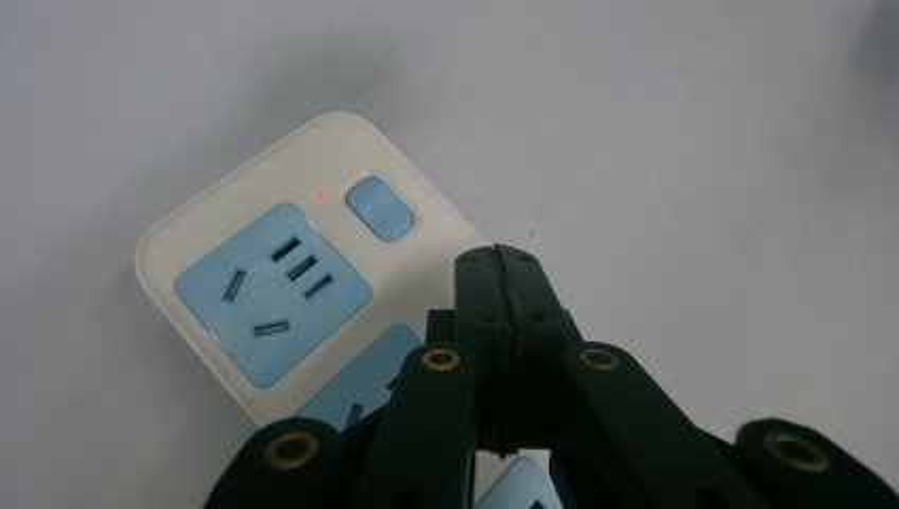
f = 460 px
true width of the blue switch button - 1.1 cm
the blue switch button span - 1.8 cm
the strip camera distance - 12.6 cm
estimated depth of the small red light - 11.9 cm
